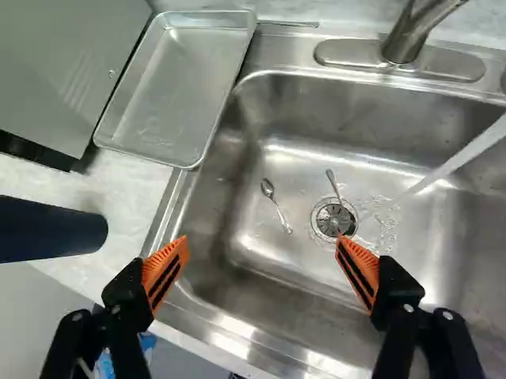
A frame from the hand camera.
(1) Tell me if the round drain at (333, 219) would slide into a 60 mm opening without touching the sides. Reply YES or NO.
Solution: NO
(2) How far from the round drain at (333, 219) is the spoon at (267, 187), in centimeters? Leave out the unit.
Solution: 18.9
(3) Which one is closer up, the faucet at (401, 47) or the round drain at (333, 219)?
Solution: faucet
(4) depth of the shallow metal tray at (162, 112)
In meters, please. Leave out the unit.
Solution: 0.367
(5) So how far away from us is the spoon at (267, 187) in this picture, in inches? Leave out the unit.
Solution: 20.2
